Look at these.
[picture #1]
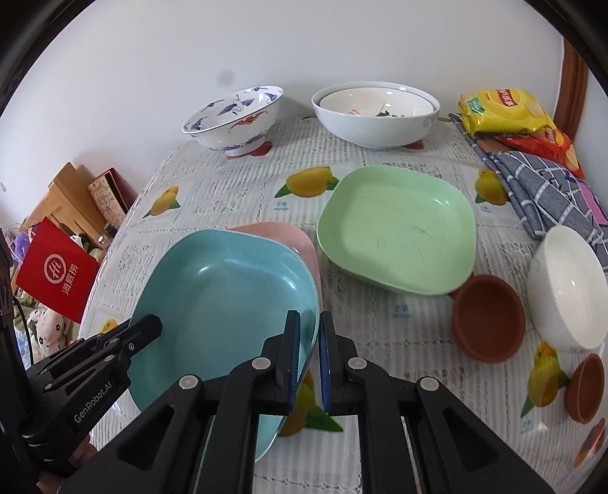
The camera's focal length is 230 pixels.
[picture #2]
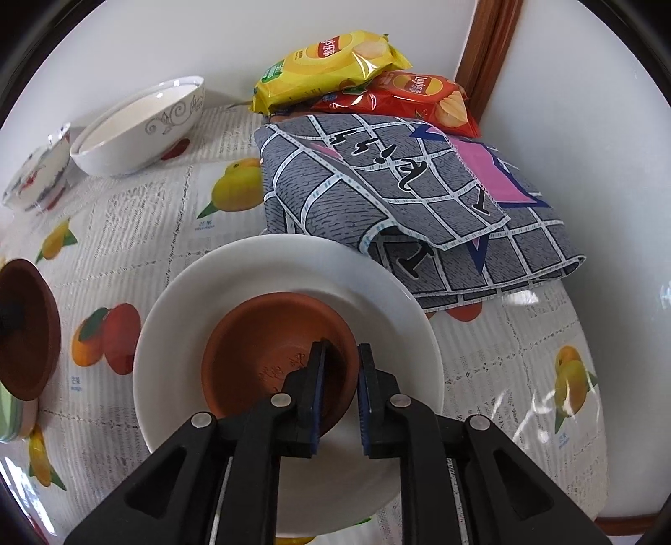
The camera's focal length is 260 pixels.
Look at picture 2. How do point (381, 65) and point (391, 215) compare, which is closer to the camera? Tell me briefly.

Point (391, 215), I think.

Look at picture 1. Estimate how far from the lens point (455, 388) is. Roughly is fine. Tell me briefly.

Point (455, 388) sits about 5 in away.

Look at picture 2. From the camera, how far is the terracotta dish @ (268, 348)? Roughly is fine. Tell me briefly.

I'd say 5 in.

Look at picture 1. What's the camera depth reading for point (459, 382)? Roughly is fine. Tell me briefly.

That's 5 in.

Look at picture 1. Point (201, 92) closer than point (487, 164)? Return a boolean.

false

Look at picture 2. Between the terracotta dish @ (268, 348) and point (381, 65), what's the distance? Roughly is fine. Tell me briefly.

They're about 11 in apart.

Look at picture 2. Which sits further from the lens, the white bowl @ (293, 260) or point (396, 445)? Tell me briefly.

It's the white bowl @ (293, 260).

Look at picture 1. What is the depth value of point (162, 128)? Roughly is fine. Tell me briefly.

The depth is 17 in.

